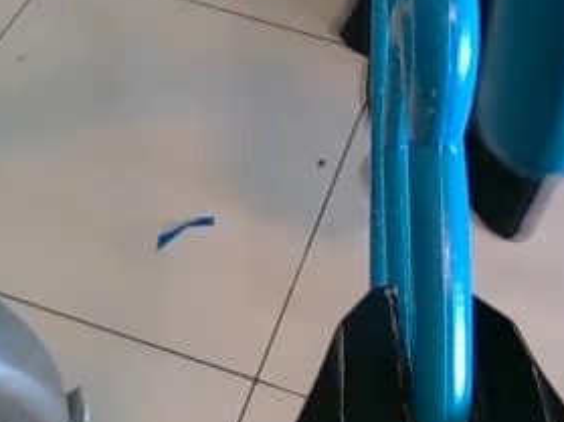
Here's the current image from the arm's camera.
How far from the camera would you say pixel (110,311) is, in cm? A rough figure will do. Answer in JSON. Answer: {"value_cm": 101}
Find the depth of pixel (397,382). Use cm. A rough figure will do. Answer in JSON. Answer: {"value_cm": 8}
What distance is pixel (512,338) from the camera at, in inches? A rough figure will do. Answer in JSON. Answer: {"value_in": 3}
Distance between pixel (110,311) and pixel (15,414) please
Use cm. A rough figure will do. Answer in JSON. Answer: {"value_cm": 47}
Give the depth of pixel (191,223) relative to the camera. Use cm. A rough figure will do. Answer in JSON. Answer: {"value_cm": 108}
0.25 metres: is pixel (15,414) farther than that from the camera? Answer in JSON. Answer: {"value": true}
